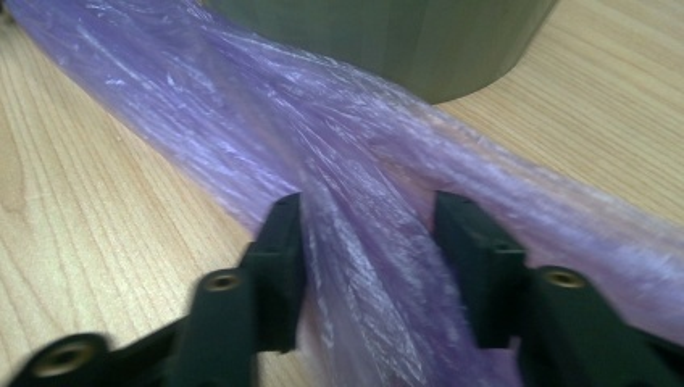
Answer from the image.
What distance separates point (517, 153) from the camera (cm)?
12.9 cm
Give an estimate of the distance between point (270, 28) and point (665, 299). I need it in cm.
13.6 cm
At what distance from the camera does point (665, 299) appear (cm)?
8.3 cm
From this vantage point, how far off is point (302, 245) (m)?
0.085 m
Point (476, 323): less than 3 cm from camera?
no
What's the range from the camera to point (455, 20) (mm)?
110 mm
